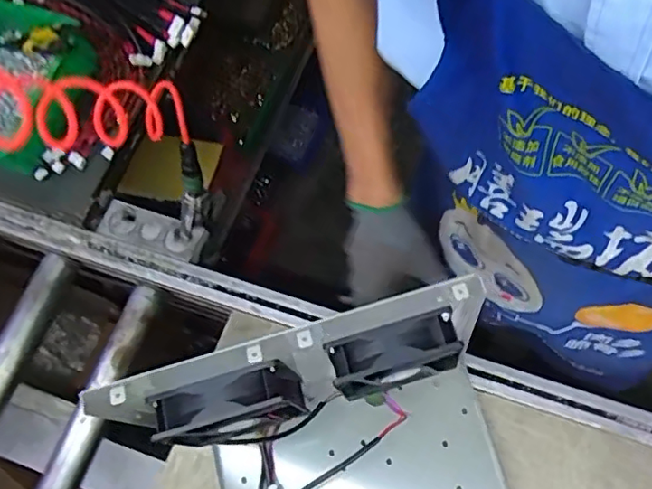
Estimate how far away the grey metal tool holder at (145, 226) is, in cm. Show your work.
Endpoints: (103, 216), (203, 247)
Real size ≈ 15.0 cm
Size in pixels = √((203 - 103)² + (247 - 216)²) = 105 px
Focal length ≈ 570 px
Distance = focal length · real size / size in pixels = 570 · 15.0 / 105 = 81.4 cm
